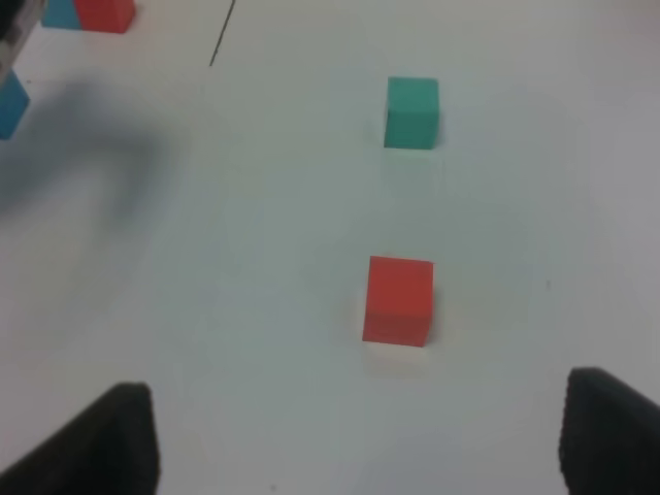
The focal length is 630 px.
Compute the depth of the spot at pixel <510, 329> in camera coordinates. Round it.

Roughly 42 centimeters

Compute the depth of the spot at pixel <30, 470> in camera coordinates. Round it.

Roughly 9 centimeters

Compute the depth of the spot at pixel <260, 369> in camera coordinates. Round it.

Roughly 39 centimeters

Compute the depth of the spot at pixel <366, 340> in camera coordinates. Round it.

Roughly 41 centimeters

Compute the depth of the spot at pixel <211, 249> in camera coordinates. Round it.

Roughly 45 centimeters

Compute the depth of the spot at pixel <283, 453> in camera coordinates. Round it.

Roughly 36 centimeters

